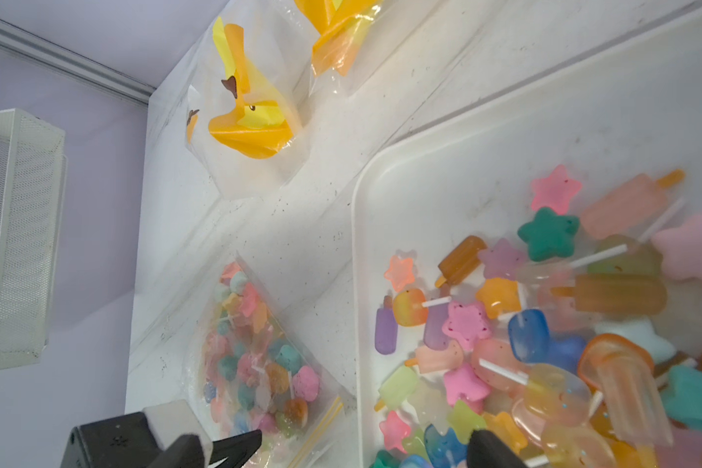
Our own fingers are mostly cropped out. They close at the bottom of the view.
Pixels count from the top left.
Centering the claw on the white tray seen at (693, 98) means moving it 14.0 cm right and 8.3 cm up.
Measured from the fingertips, the ziploc bag seen at (263, 386) is 20.7 cm away.
The yellow zip strip seen at (338, 402) lies roughly 15.9 cm from the fingertips.
The picture puts the white tray seen at (693, 98) at a depth of 12.9 cm.
